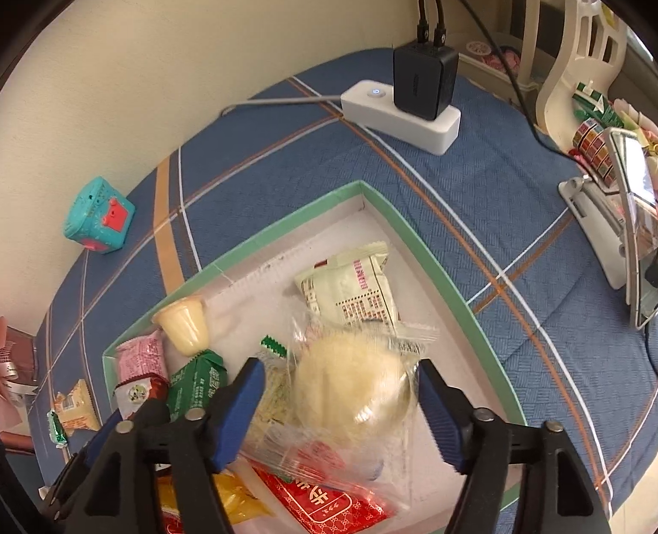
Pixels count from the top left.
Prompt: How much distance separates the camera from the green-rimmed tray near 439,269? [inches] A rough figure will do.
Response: 5 in

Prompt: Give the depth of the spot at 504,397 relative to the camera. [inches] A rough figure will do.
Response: 4 in

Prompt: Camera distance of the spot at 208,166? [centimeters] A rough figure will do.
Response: 27 cm

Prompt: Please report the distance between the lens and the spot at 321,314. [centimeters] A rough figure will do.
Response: 15 cm

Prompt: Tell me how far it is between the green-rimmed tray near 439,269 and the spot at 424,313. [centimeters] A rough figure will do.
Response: 3 cm

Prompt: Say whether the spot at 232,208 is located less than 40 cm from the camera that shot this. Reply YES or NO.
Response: YES

